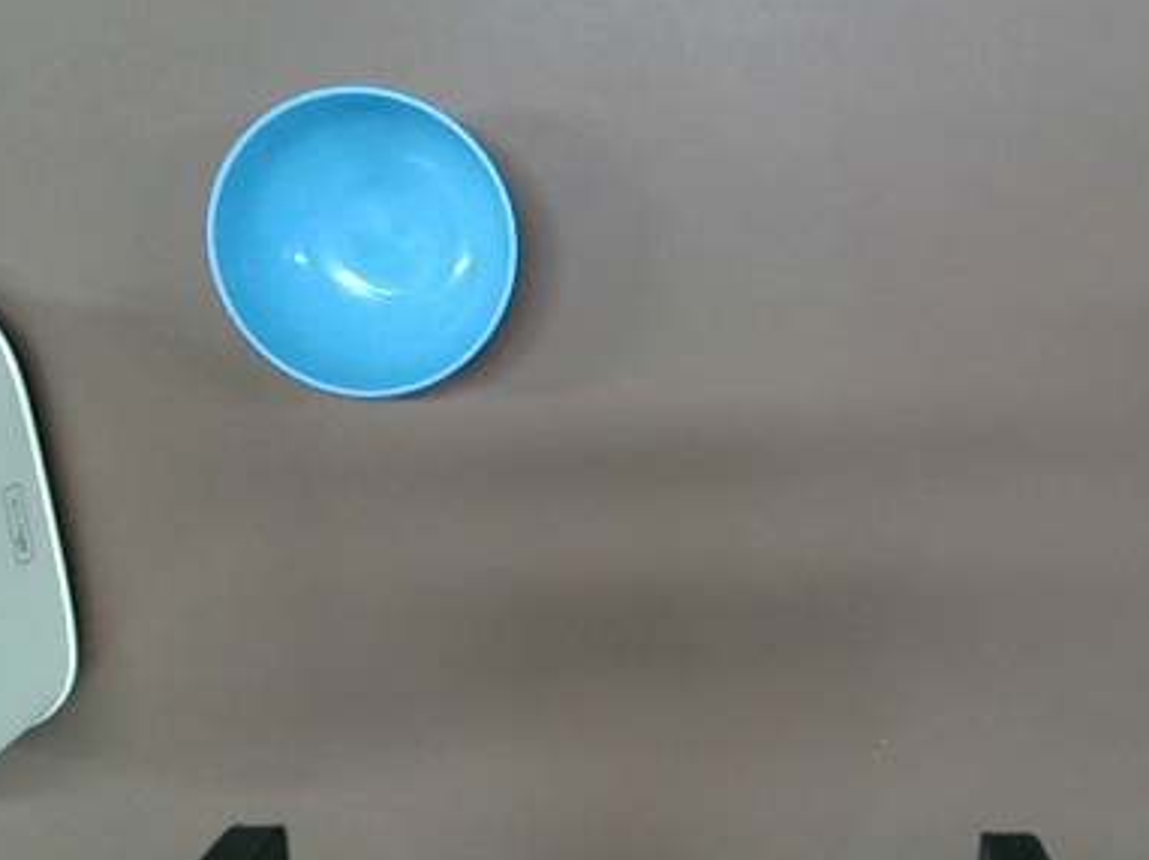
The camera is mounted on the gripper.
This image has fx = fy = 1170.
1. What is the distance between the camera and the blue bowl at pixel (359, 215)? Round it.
Relative to the camera, the blue bowl at pixel (359, 215) sits at a depth of 55cm.
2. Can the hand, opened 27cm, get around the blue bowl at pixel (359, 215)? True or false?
True
